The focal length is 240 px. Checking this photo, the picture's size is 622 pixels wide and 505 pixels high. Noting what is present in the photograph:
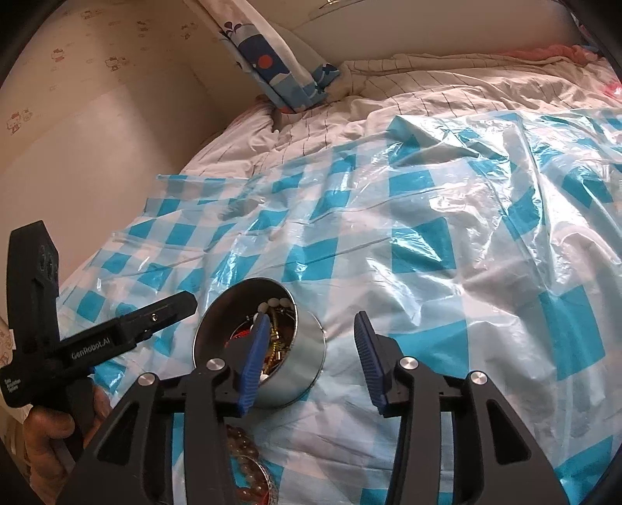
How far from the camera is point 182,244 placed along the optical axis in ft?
1.403

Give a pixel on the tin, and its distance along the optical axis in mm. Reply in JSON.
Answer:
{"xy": [303, 363], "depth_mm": 150}

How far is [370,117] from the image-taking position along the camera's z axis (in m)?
0.449

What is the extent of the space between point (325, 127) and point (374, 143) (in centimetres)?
24.7

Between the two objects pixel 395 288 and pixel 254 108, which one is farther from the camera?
pixel 254 108

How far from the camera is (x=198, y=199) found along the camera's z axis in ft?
1.706

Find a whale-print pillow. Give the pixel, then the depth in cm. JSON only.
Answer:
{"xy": [280, 65], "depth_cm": 61.9}

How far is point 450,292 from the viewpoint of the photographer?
0.155 m

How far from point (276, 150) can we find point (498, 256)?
608 millimetres

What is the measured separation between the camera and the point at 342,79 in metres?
0.703

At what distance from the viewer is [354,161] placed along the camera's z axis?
0.377 metres

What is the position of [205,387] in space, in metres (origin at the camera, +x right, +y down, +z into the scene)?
(-0.035, 0.041, 0.064)

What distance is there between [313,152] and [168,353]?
46.9 cm

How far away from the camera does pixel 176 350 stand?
0.798 feet

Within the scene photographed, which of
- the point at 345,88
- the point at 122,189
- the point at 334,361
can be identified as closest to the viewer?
the point at 334,361

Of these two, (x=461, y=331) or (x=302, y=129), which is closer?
(x=461, y=331)

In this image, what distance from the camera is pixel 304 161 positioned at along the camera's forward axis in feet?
1.538

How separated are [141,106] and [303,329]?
3.641 ft

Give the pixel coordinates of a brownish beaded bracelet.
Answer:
(244, 458)

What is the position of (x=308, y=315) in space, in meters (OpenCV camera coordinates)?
(-0.002, 0.041, 0.179)
